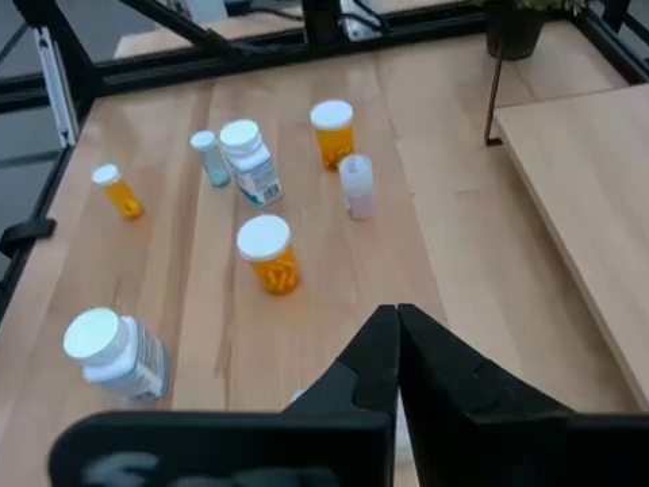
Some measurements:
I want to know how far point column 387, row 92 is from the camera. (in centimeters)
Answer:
57.8 cm
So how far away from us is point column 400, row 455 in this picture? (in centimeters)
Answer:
30.9 cm
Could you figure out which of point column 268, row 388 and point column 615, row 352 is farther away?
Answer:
Point column 268, row 388
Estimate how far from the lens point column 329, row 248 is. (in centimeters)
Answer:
43.3 cm
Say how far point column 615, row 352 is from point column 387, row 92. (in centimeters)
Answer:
41.7 cm
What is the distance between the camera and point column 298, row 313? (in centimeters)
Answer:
39.5 cm
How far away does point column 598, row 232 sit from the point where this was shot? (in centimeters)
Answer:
34.3 cm
